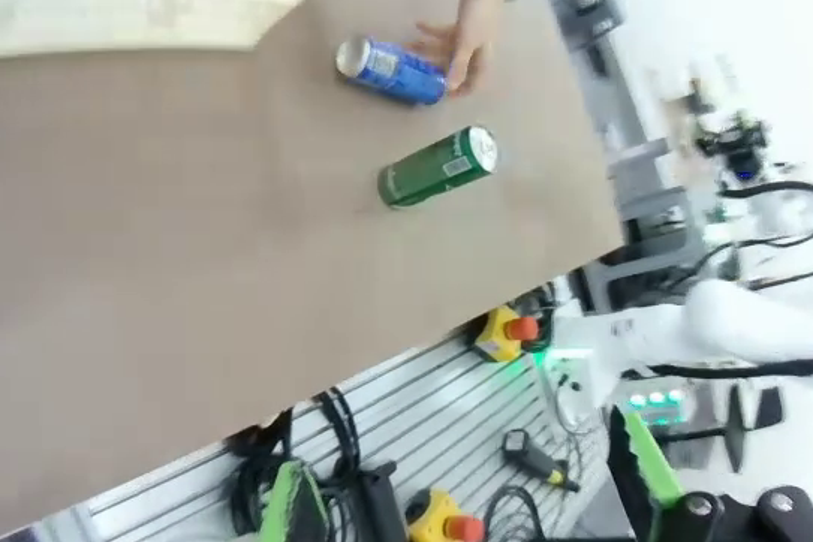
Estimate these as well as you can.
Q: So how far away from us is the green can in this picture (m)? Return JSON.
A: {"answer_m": 0.487}
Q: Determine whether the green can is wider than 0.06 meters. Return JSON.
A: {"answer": false}
